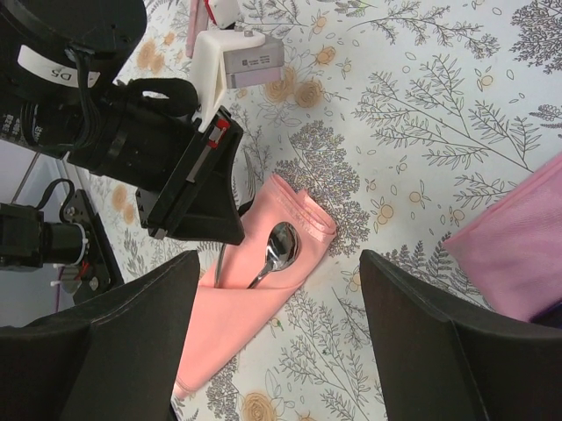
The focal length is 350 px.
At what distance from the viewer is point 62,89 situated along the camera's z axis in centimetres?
15.6

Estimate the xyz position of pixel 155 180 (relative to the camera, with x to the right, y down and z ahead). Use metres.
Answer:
(-0.085, -0.023, 0.232)

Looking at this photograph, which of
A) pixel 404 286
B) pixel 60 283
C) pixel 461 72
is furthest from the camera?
pixel 60 283

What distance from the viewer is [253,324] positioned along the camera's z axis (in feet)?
1.051

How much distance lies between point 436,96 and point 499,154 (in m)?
0.066

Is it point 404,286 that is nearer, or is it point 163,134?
point 404,286

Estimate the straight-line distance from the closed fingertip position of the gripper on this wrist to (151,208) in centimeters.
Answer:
12.1

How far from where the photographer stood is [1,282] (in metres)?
0.753

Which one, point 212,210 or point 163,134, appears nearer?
point 163,134

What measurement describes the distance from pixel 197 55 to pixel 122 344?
19.2 centimetres

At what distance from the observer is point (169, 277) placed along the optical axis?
11.2 centimetres

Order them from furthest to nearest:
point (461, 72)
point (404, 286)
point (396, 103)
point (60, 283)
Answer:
point (60, 283)
point (396, 103)
point (461, 72)
point (404, 286)

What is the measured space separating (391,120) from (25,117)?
0.250 metres

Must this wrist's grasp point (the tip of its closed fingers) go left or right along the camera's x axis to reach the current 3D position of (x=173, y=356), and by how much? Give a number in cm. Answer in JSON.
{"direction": "left", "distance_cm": 3.5}

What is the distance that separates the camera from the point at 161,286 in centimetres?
10.4

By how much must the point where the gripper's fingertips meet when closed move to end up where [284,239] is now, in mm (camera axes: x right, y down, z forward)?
(4, 4, 161)

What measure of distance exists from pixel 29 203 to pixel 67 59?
2.374 feet

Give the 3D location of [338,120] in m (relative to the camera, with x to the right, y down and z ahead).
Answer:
(0.052, -0.085, 0.313)

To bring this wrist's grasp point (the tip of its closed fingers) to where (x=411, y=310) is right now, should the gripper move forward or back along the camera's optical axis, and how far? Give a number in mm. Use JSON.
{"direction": "back", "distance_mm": 59}

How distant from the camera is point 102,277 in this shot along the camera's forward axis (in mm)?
501

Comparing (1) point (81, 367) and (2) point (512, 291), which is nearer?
(1) point (81, 367)

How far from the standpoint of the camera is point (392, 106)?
28.5cm

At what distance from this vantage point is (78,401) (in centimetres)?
6.5

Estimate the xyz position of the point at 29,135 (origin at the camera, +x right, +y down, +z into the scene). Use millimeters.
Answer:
(-136, -43, 184)

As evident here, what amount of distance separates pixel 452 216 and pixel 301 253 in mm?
122

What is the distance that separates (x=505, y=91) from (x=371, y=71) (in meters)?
0.107

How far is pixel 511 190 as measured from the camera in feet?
0.745
